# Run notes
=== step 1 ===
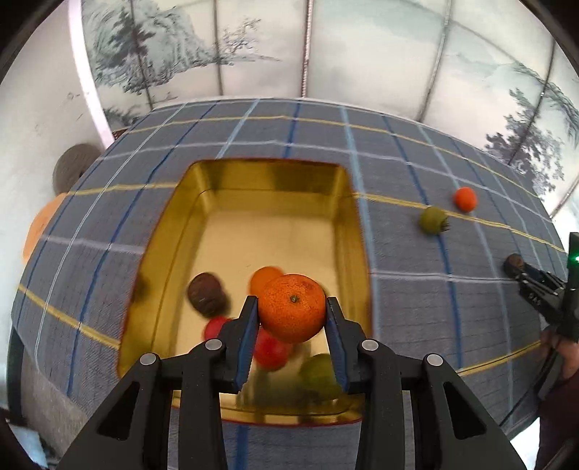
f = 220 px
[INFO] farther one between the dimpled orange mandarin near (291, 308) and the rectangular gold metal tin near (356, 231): the rectangular gold metal tin
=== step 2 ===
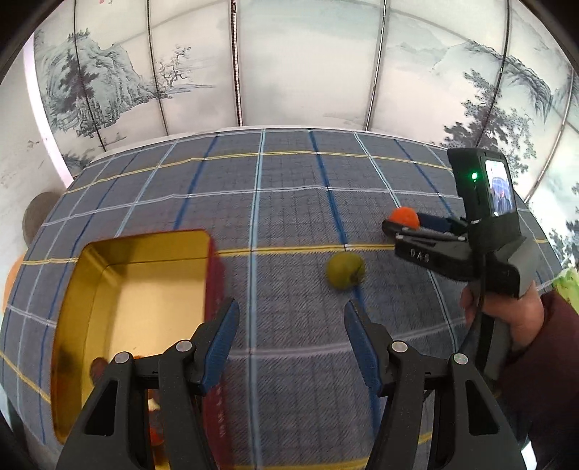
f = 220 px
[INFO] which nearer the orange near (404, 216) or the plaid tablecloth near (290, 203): the orange
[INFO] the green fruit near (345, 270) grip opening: 3.8 cm
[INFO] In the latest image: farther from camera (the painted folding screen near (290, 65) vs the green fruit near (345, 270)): the painted folding screen
